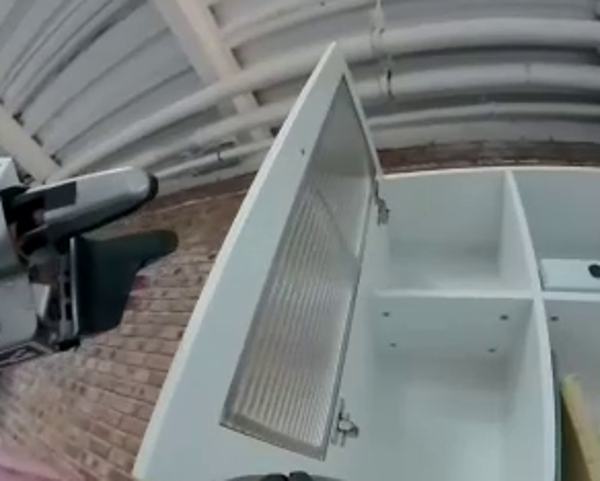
### Report the depth value at the spot at pixel (237, 140). (Unit: centimetres) Roughly is fine.
Its depth is about 159 cm.

### Report the depth value at the spot at pixel (559, 395). (Unit: centimetres) Roughly is fine.
Its depth is about 38 cm.

### Report the depth value at the door at pixel (301, 305). (Unit: centimetres) Roughly is fine.
Its depth is about 31 cm.

### Report the depth value at the spot at pixel (284, 35). (Unit: centimetres) Roughly is fine.
Its depth is about 150 cm.

### Report the depth value at the spot at pixel (241, 29). (Unit: centimetres) Roughly is fine.
Its depth is about 149 cm.

### Report the depth value at the spot at pixel (483, 122). (Unit: centimetres) Roughly is fine.
Its depth is about 121 cm.

